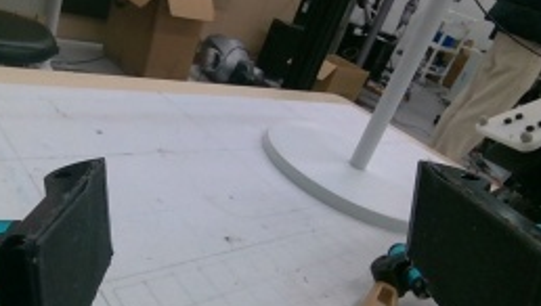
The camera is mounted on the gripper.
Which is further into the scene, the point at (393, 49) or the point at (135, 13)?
the point at (393, 49)

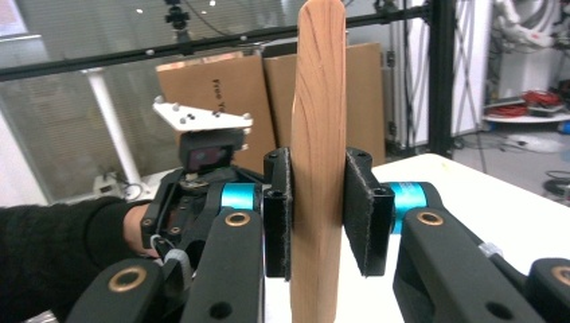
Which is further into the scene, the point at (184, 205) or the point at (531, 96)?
the point at (531, 96)

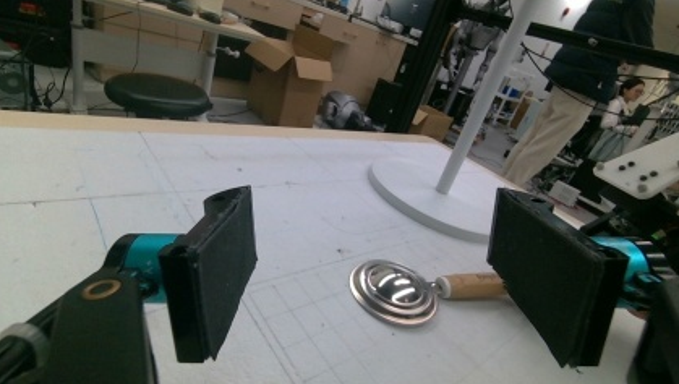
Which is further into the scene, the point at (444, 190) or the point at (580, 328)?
the point at (444, 190)

